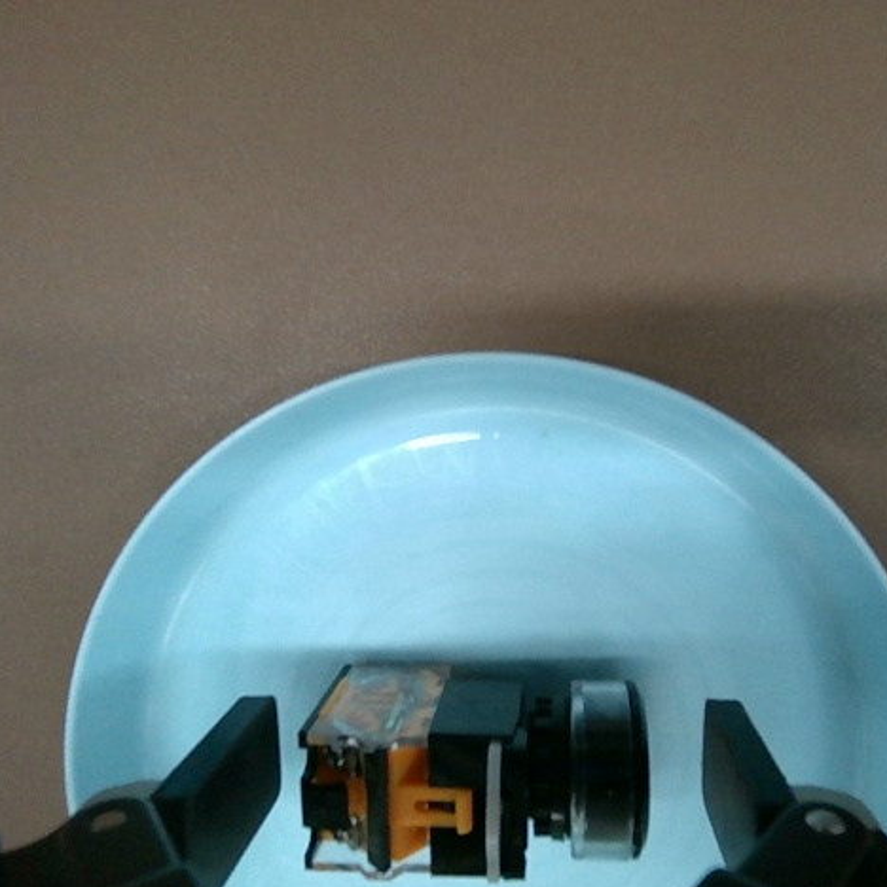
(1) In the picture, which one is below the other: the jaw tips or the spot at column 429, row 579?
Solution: the jaw tips
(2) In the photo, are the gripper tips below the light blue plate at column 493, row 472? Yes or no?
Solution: yes
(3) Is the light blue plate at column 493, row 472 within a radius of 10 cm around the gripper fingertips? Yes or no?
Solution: yes
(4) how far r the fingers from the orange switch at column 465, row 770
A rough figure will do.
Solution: roughly 1 in
